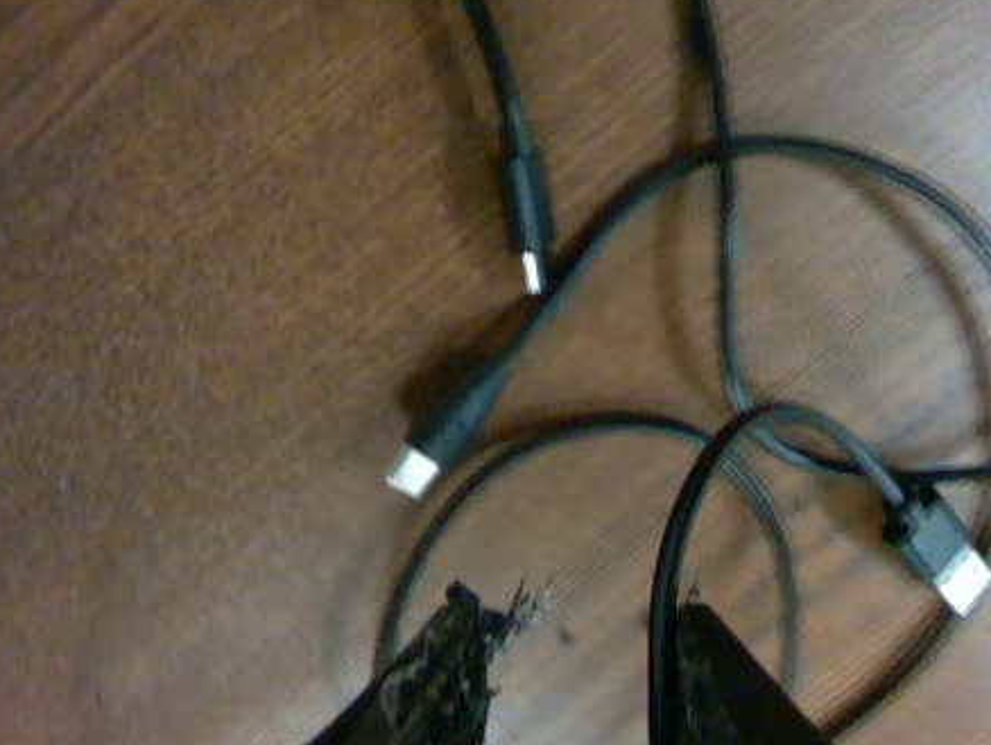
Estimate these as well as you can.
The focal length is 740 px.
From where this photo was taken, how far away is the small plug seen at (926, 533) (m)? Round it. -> Approx. 0.15 m.
